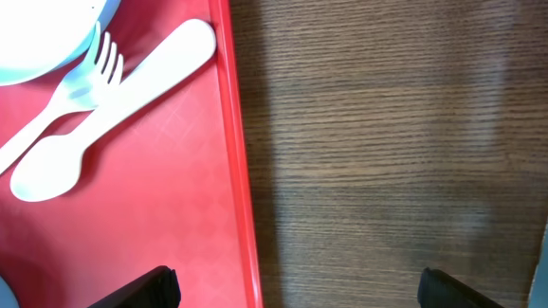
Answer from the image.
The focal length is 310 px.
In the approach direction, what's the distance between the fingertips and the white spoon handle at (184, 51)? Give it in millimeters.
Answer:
94 mm
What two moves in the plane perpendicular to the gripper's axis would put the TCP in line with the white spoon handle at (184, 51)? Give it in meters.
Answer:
0.059 m left / 0.061 m up
